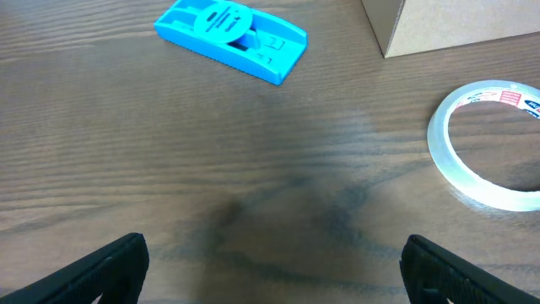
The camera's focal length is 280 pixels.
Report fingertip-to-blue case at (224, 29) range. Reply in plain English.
The distance from the fingertips to the blue case is 20 centimetres.
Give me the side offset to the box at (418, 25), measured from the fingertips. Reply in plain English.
For the fingers to line up with the box, the hand should shift 12 centimetres to the right.
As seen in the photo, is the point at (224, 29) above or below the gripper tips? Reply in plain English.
The point at (224, 29) appears above the gripper tips in the photo.
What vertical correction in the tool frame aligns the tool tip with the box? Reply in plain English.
In tool coordinates, the vertical delta from the gripper's pointing axis to the box is 7 centimetres up.
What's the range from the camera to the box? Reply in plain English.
From the viewpoint of this photo, the box is 21 centimetres away.
